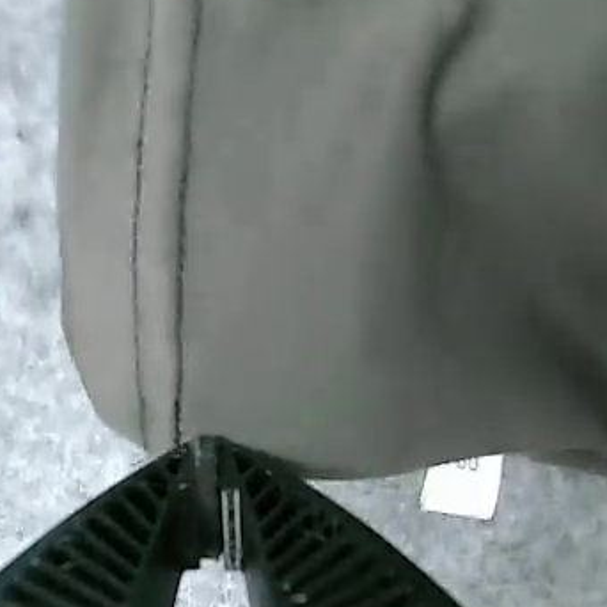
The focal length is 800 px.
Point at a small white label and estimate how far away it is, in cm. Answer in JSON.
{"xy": [462, 485], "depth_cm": 16.5}
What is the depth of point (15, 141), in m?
0.131
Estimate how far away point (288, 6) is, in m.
0.116
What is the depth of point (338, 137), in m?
0.121
